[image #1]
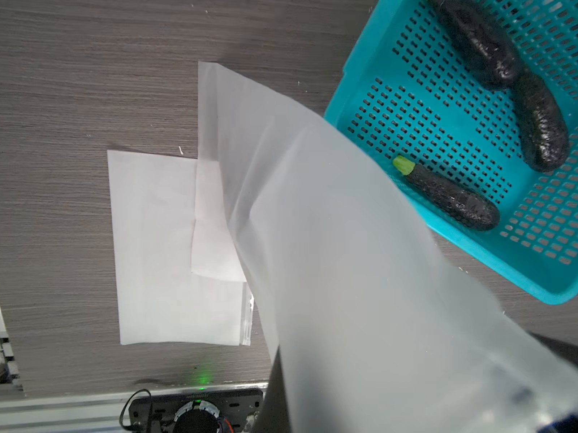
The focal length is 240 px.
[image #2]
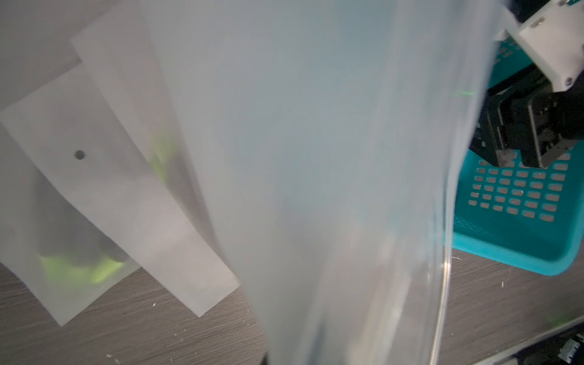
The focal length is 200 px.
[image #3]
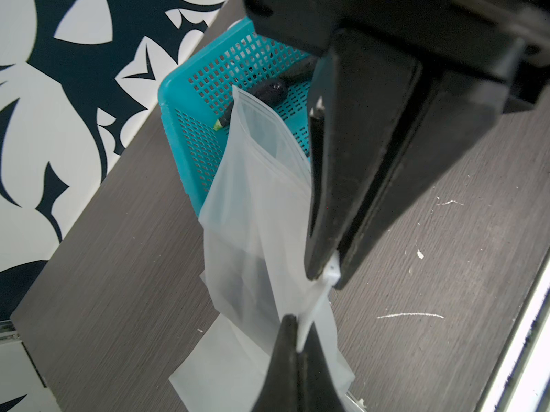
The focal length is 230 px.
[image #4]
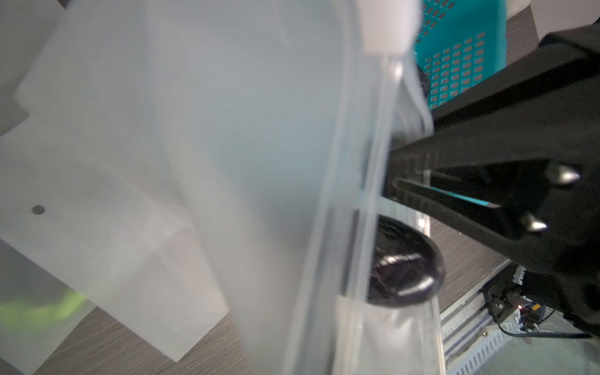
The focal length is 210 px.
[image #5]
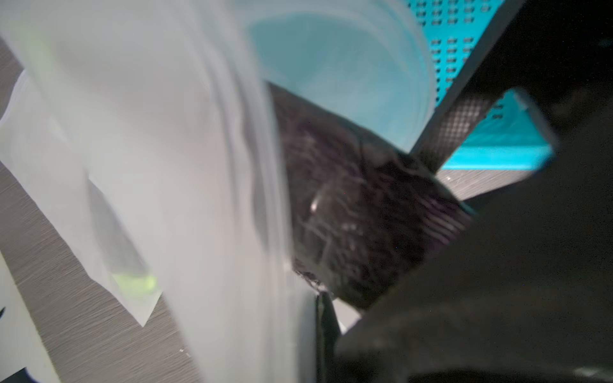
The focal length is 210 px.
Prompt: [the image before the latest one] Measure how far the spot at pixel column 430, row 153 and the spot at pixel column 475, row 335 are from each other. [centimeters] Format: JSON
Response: {"value_cm": 47.3}

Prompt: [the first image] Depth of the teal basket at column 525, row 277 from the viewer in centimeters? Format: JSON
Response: {"value_cm": 26.3}

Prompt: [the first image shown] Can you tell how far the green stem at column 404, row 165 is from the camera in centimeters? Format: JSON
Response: {"value_cm": 30.3}

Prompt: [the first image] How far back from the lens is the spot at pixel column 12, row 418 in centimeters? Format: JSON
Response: {"value_cm": 36.0}

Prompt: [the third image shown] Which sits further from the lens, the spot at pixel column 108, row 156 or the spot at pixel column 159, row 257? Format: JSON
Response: {"value": "spot at pixel column 108, row 156"}

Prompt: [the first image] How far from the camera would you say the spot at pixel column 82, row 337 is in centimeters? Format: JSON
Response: {"value_cm": 34.3}

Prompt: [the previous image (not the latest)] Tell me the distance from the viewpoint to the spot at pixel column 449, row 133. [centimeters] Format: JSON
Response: {"value_cm": 7.3}

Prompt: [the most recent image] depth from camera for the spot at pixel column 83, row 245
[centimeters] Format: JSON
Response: {"value_cm": 29.1}

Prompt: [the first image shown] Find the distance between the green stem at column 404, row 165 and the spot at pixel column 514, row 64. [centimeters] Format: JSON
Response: {"value_cm": 15.2}

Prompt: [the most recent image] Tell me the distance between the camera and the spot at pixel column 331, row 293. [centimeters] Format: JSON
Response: {"value_cm": 7.4}

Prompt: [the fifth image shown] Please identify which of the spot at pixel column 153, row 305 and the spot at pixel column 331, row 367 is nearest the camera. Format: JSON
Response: {"value": "spot at pixel column 331, row 367"}

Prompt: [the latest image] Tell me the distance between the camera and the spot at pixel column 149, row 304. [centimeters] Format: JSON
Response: {"value_cm": 27.5}

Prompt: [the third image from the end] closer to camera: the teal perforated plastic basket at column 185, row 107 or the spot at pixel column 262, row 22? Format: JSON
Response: {"value": "spot at pixel column 262, row 22"}

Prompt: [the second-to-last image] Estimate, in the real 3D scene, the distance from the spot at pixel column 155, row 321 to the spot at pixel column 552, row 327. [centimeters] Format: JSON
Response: {"value_cm": 68.0}

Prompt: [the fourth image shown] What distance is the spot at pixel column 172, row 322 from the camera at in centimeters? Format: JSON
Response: {"value_cm": 23.9}

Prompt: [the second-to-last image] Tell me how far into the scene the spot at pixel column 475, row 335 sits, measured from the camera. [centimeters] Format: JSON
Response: {"value_cm": 37.2}

